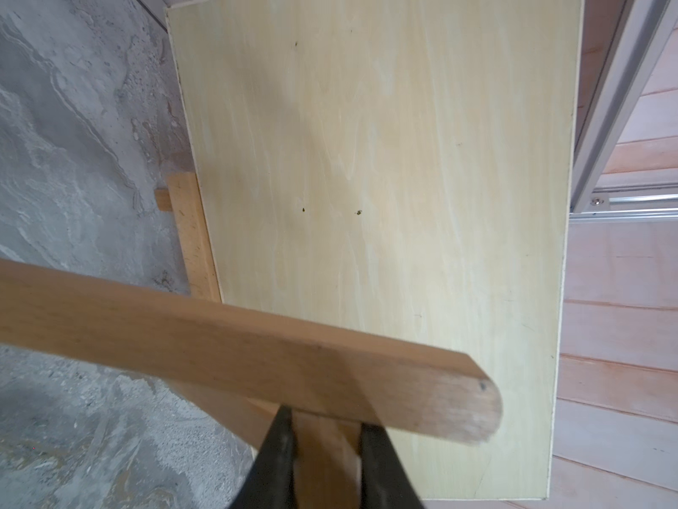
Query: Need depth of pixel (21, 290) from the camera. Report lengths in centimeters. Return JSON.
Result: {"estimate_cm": 7.1}
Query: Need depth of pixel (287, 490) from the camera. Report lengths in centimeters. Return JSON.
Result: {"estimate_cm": 6.7}
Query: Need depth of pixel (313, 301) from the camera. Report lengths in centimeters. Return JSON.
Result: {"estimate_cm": 25.8}
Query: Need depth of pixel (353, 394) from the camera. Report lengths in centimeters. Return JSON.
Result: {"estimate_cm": 7.1}
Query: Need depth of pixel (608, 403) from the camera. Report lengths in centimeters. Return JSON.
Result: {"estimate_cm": 38.4}
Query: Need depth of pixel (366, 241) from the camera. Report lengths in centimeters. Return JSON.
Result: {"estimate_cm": 24.2}
